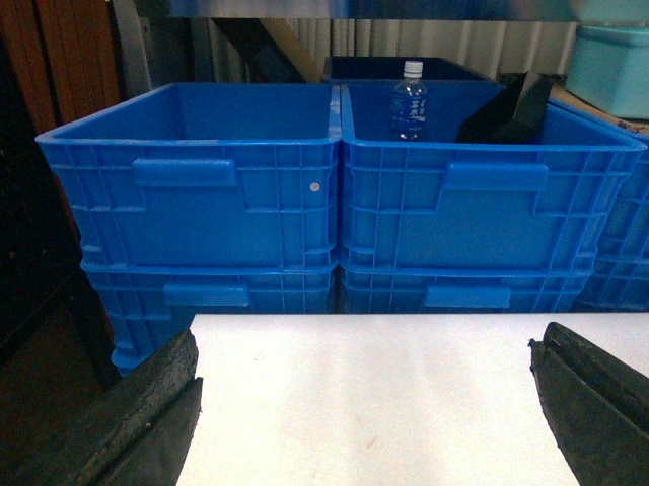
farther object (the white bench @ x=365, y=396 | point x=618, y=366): white bench @ x=365, y=396
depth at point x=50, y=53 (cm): 71.7
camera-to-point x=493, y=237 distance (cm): 46.8
